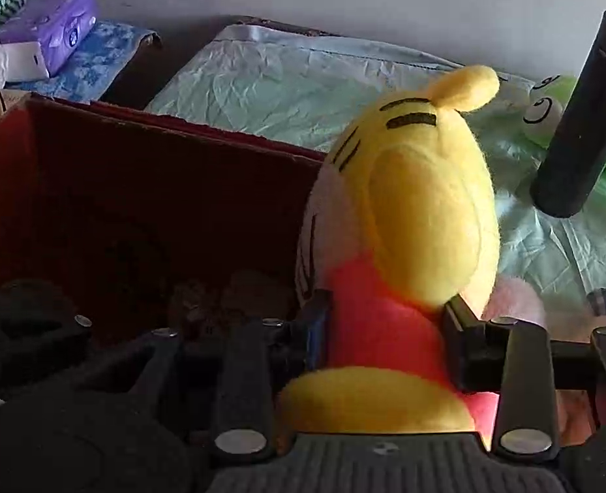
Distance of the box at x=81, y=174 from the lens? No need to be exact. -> 323 mm
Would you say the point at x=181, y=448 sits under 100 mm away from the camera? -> yes
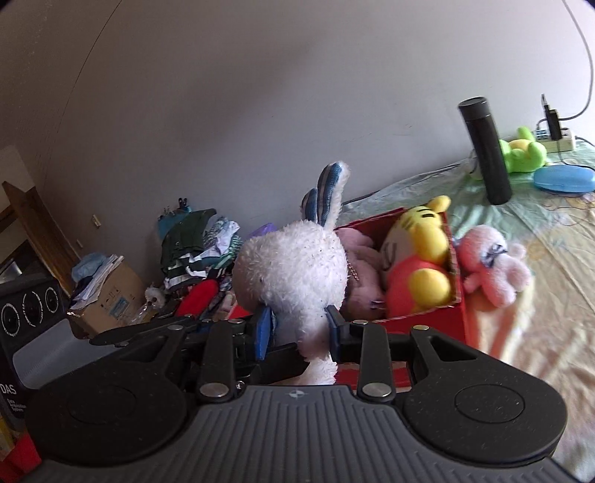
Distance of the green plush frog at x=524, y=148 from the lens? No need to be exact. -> 426 mm
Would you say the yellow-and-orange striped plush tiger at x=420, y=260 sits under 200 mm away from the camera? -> no
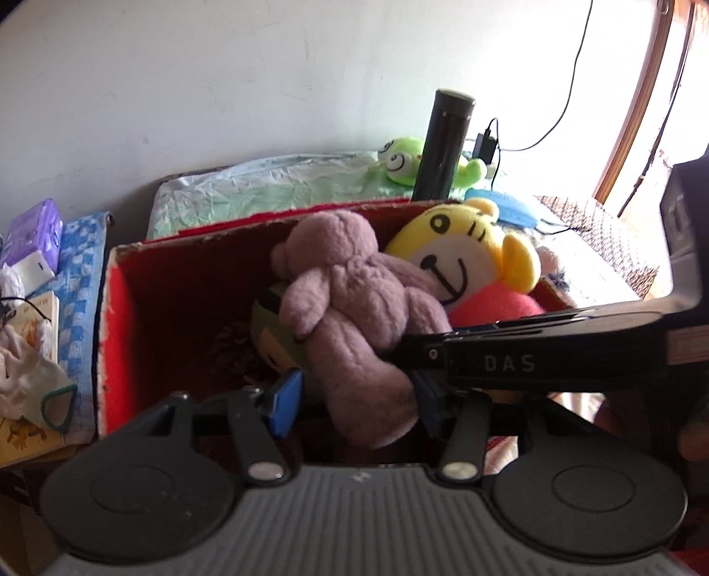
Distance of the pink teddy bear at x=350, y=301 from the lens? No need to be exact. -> 184 mm
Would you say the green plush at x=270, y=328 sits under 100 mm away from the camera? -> no
